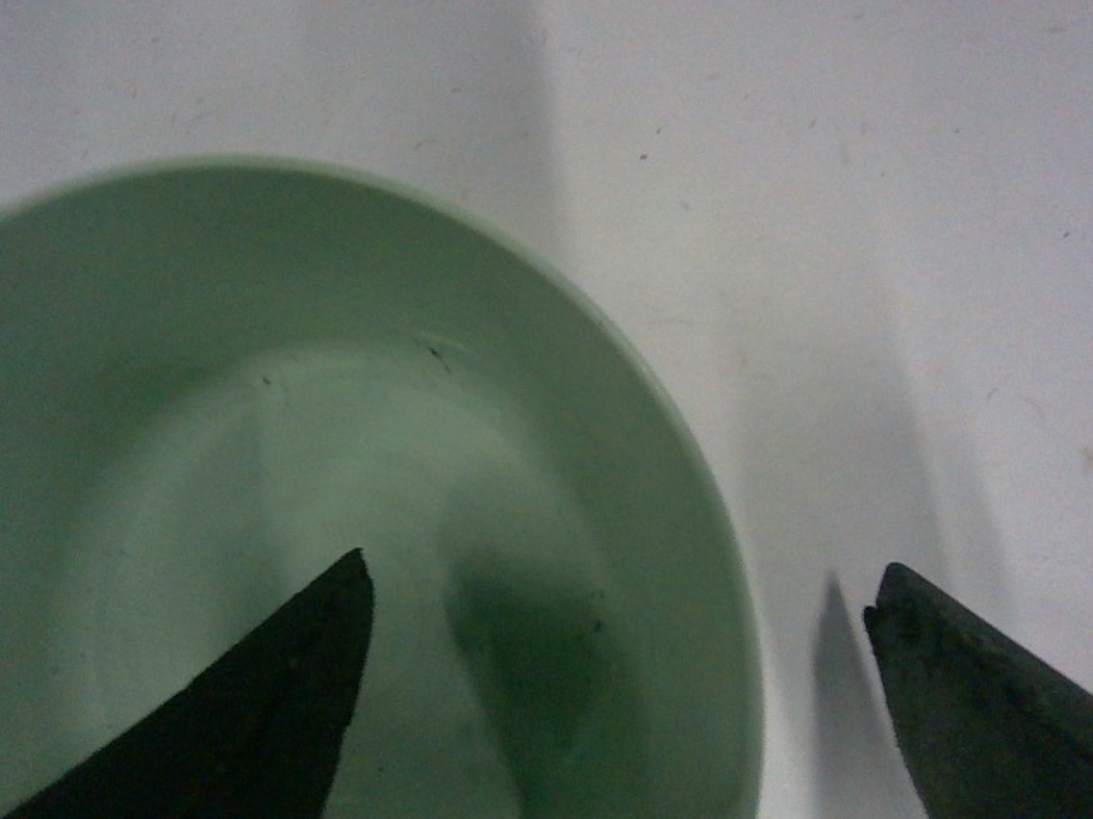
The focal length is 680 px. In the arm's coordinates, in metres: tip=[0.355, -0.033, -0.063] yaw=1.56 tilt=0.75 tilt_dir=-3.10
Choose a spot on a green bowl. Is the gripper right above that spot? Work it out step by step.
Green bowl: at (378, 493)
Where the gripper would land: (621, 576)
Offset right in the image: about -0.042 m
Offset up in the image: about 0.013 m
Image right, in the arm's axes = (cos(yaw), sin(yaw)) = (cos(1.56), sin(1.56)) = (0.011, 1.000)
Image up, in the arm's axes = (-sin(yaw), cos(yaw)) = (-1.000, 0.011)
Move = offset right * image right + offset up * image up = -0.042 * (0.011, 1.000) + 0.013 * (-1.000, 0.011) = (-0.013, -0.042) m
Goal = tip + move = (0.355, -0.033) + (-0.013, -0.042) = (0.342, -0.075) m
Length of the move = sqrt((-0.013)^2 + (-0.042)^2) = 0.044 m
Lined up (within 0.02 m)? 0.044 >= 0.02, so no
